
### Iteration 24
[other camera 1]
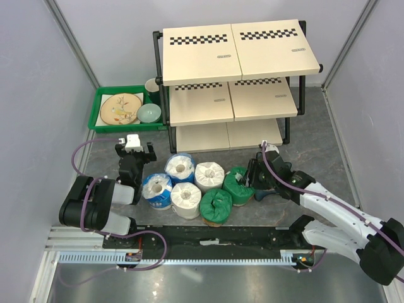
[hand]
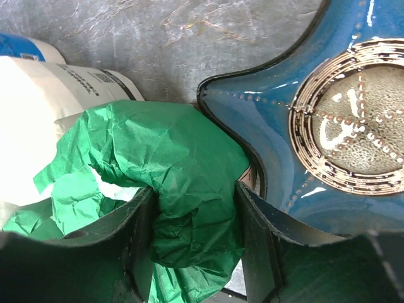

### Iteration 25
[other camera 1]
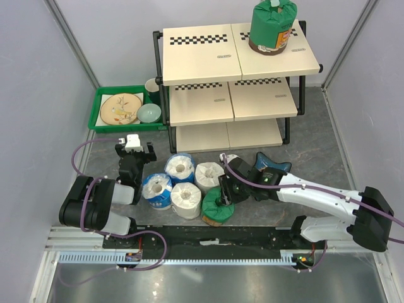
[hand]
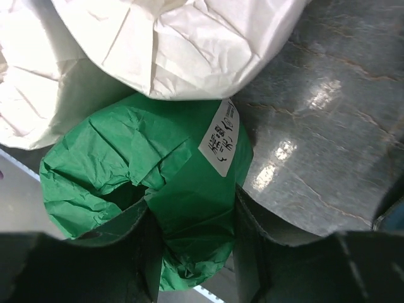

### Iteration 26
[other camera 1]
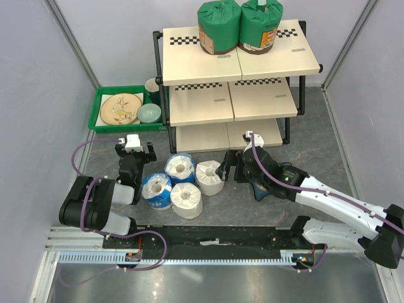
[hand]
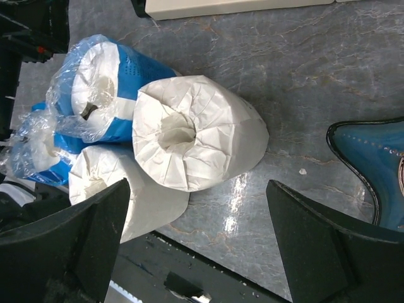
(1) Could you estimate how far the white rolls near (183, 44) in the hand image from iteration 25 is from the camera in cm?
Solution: 9.6 centimeters.
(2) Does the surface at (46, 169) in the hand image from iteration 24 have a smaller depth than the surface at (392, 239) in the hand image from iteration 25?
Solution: No.
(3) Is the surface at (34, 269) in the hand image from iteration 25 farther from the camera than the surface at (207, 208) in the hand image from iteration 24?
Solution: No.
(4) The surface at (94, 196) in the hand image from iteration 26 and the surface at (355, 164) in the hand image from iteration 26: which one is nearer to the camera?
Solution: The surface at (94, 196) in the hand image from iteration 26.
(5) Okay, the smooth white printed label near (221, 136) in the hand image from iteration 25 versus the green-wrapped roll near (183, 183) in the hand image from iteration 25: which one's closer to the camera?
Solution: The green-wrapped roll.
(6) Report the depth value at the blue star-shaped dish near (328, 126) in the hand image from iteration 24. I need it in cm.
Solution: 17.7 centimeters.
